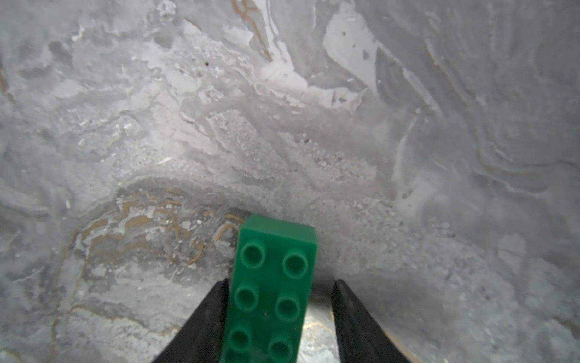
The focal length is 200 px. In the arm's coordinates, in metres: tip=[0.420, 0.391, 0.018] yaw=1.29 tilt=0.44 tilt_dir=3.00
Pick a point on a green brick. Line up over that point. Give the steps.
Green brick: pixel (273, 250)
Going straight down, the gripper lands at: (282, 293)
Error right in the image ~ -0.002 m
Error up in the image ~ 0.025 m
Image right, in the arm's axes = (cos(yaw), sin(yaw)) = (cos(1.29), sin(1.29)) = (0.277, 0.961)
Image up, in the arm's axes = (-sin(yaw), cos(yaw)) = (-0.961, 0.277)
Move = error right * image right + error up * image up = -0.002 * (0.277, 0.961) + 0.025 * (-0.961, 0.277) = (-0.025, 0.005) m
New position = tip + move = (0.420, 0.391) + (-0.025, 0.005) = (0.395, 0.396) m
Distance to move = sqrt((-0.025)**2 + 0.005**2) = 0.025 m
Lined up before the move (within 0.02 m)? 0.025 >= 0.02, so no
